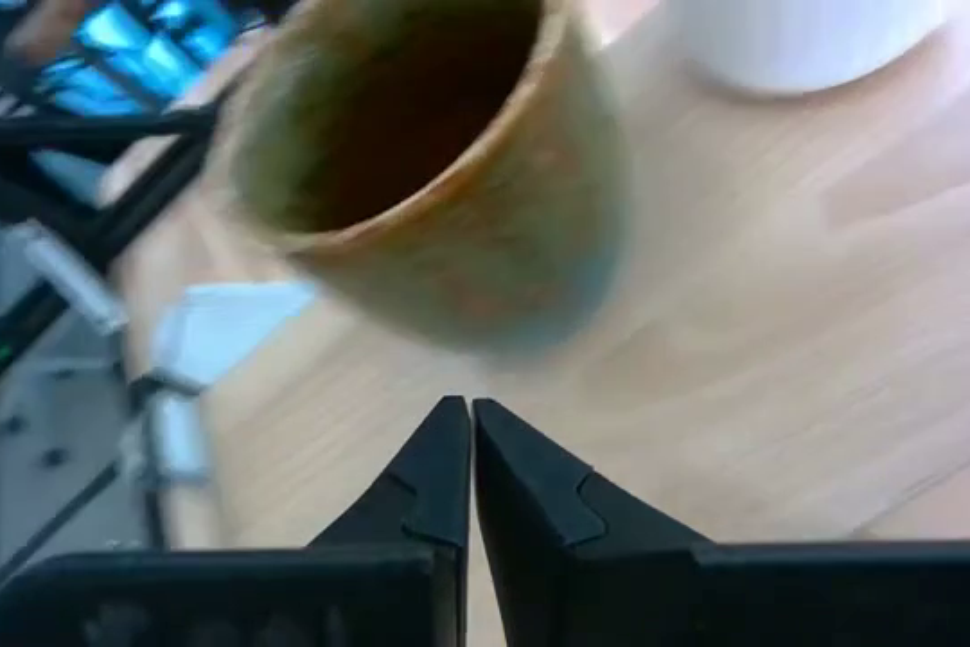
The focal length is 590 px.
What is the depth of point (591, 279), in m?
0.17
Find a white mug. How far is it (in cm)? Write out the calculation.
Pixel: (775, 45)
Opposite edges: (685, 46), (911, 46)
Span in the image = 911 - 685 = 226 px
Physical span ≈ 7.5 cm
Distance from the camera = focal length × physical span / span in the image = 590 × 7.5 / 226 = 19.6 cm
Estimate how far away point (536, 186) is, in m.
0.12
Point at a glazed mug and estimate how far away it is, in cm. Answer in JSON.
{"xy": [415, 159], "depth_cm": 20.9}
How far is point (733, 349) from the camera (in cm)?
18.3
